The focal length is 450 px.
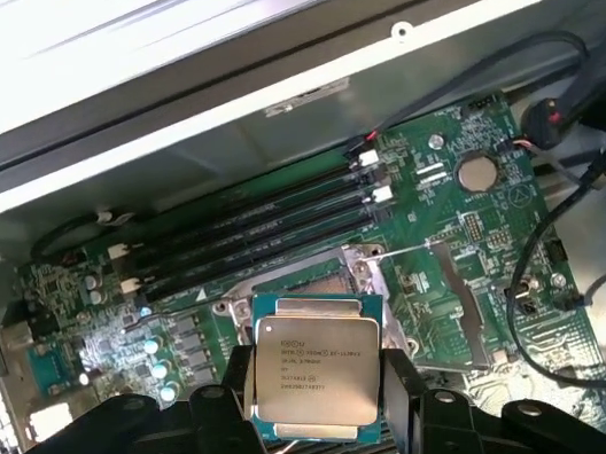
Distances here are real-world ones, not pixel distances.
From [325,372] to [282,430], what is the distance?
0.075ft

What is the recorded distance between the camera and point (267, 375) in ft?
0.459

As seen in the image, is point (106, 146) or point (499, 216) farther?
point (499, 216)

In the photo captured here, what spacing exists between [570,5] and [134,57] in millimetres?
246

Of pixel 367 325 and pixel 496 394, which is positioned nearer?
pixel 367 325

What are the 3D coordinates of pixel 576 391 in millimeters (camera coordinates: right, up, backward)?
(153, -92, -254)

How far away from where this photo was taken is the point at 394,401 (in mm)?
126

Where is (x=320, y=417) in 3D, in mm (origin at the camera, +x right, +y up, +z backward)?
(5, -59, -138)

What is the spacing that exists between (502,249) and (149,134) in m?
0.213

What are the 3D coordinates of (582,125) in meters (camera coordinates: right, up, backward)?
(0.167, 0.061, -0.275)

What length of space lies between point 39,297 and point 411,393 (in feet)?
0.811

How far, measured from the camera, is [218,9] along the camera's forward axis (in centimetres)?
28.8

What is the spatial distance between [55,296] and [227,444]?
23.6 centimetres

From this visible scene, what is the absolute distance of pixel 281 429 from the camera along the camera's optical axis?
0.456ft

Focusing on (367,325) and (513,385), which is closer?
(367,325)

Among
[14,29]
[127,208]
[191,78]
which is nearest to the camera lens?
[191,78]

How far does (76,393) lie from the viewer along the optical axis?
253mm

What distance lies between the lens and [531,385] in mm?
255

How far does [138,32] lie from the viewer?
0.957ft

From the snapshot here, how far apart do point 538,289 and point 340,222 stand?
11.7 centimetres

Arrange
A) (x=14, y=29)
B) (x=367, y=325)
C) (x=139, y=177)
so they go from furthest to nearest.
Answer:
(x=14, y=29)
(x=139, y=177)
(x=367, y=325)

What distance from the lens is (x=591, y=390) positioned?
0.832 ft

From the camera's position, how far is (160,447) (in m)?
0.093
